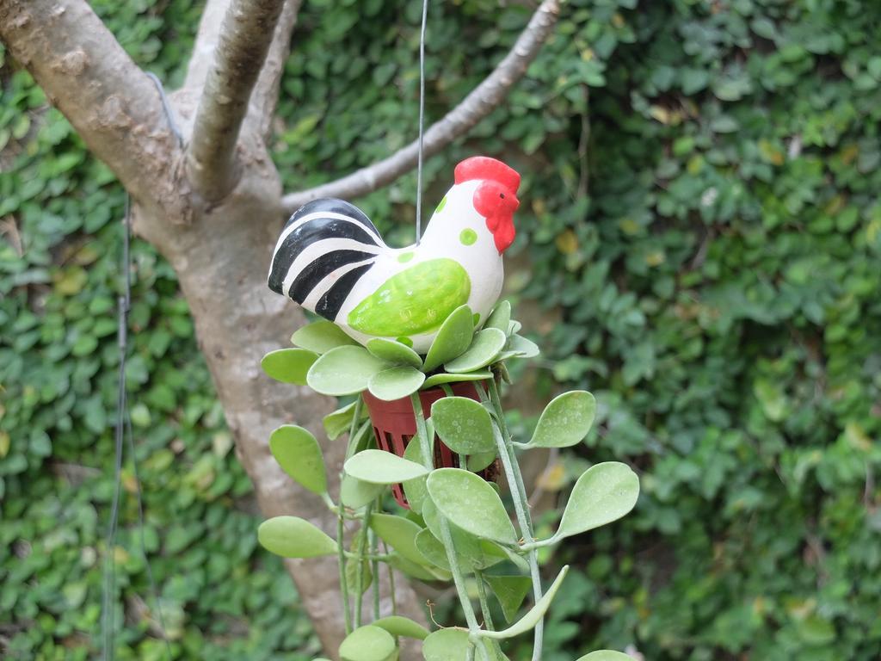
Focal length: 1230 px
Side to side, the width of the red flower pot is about 2.5 inches.
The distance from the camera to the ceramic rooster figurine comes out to 20.8 inches.
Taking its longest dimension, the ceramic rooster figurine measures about 4.3 inches.
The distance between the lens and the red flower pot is 21.5 inches.
